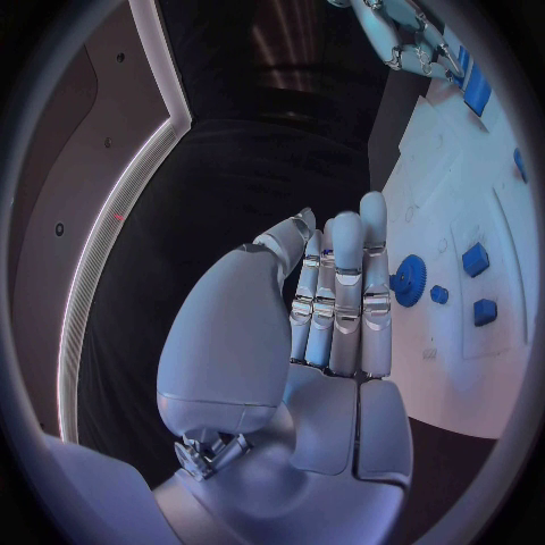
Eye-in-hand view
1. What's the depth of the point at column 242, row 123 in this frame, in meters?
Roughly 1.203 meters
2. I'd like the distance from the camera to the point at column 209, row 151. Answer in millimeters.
Roughly 1104 millimeters
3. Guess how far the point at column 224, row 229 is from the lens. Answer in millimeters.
Roughly 822 millimeters
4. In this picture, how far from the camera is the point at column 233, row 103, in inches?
Roughly 45.1 inches
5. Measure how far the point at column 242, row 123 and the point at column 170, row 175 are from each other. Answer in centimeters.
Roughly 76.6 centimeters
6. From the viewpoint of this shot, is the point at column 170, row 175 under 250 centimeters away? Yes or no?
Yes
